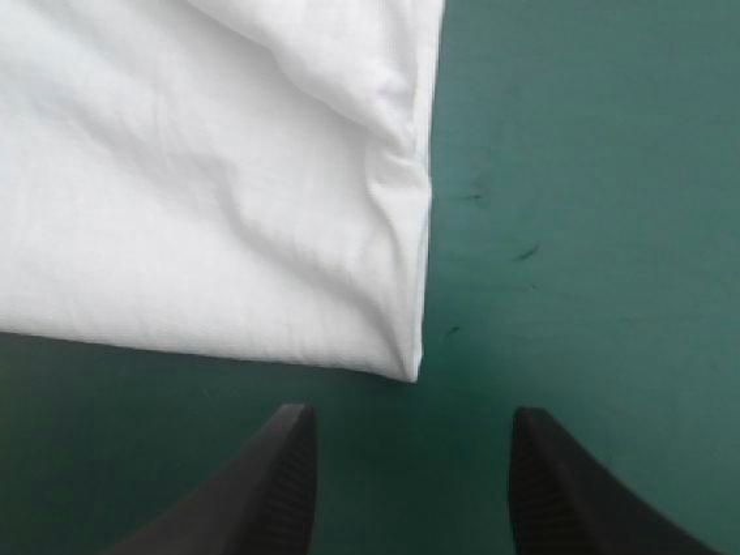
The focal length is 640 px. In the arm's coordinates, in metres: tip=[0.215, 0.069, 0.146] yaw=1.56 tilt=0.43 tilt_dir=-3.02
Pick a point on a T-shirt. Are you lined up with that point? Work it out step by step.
T-shirt: pixel (401, 350)
Going straight down, the gripper lands at: (422, 406)
Gap right in the image ≈ -0.006 m
Gap up in the image ≈ 0.016 m
Image right, in the arm's axes = (cos(yaw), sin(yaw)) = (cos(1.56), sin(1.56)) = (0.011, 1.000)
Image up, in the arm's axes = (-sin(yaw), cos(yaw)) = (-1.000, 0.011)
Move = gap right × image right + gap up × image up = -0.006 × (0.011, 1.000) + 0.016 × (-1.000, 0.011) = (-0.016, -0.006) m
Goal = tip + move = (0.215, 0.069) + (-0.016, -0.006) = (0.199, 0.063) m
Length of the move = √((-0.016)² + (-0.006)²) = 0.017 m
Lined up (within 0.02 m)? 0.017 < 0.02, so yes
